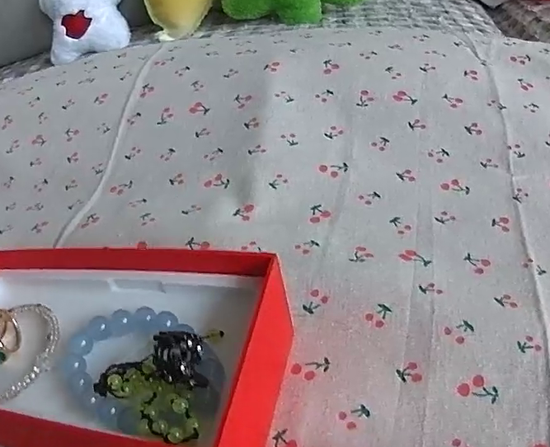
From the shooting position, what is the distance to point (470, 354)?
0.711ft

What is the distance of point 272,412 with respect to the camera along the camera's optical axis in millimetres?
212

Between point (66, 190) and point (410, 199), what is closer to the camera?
point (410, 199)

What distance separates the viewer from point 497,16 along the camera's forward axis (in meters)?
0.64

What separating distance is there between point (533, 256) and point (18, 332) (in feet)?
0.92

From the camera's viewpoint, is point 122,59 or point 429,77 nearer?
point 429,77

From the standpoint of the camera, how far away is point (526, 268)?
0.26 m

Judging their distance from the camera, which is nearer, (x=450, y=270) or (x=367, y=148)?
(x=450, y=270)

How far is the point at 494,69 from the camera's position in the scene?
1.260 feet

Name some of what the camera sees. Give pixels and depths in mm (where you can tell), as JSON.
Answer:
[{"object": "red box", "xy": [110, 440], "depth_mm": 165}, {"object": "blue bead bracelet", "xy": [97, 337]}]

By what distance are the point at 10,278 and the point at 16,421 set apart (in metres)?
0.10

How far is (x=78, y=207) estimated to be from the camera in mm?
362

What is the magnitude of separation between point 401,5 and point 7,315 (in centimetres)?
58.1

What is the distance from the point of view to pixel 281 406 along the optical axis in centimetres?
21.7

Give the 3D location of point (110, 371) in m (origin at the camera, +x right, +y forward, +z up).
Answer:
(-0.066, 0.191, -0.058)

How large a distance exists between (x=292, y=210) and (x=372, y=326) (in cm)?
10.1

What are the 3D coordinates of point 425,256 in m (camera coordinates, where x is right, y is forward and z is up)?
(0.083, 0.272, -0.015)

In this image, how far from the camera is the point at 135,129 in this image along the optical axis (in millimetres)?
406
